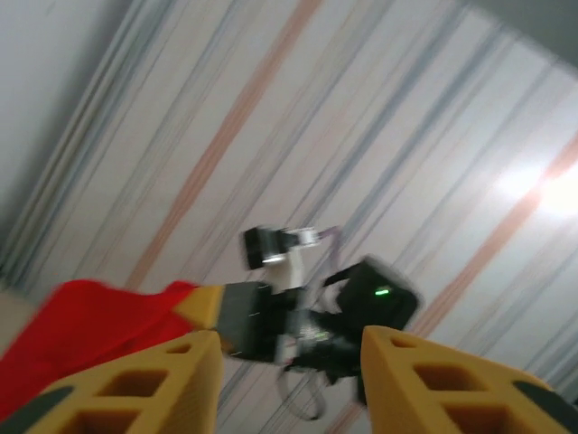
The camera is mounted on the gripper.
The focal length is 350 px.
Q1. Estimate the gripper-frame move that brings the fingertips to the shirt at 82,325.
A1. Left by 0.152 m; down by 0.116 m; forward by 0.126 m

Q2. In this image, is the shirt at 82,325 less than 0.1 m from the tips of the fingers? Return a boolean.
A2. False

